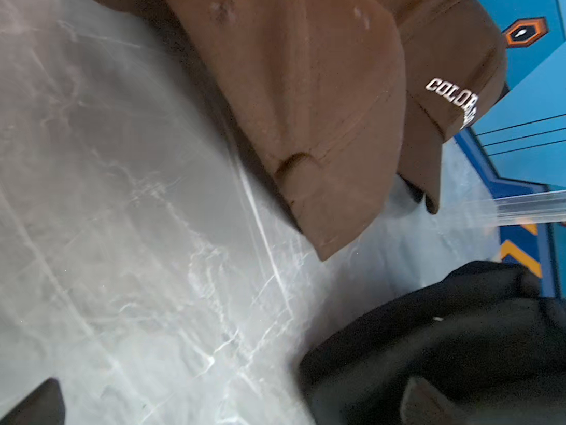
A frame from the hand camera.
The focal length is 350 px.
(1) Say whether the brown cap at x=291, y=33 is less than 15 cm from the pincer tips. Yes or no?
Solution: yes
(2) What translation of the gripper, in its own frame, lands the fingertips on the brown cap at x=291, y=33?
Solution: right 1.7 cm / up 8.2 cm / forward 5.9 cm
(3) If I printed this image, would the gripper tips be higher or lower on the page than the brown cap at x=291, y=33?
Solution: lower
